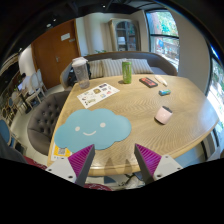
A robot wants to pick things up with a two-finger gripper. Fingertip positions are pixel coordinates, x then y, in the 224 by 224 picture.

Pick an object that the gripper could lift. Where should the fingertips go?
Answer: [[157, 110], [171, 120]]

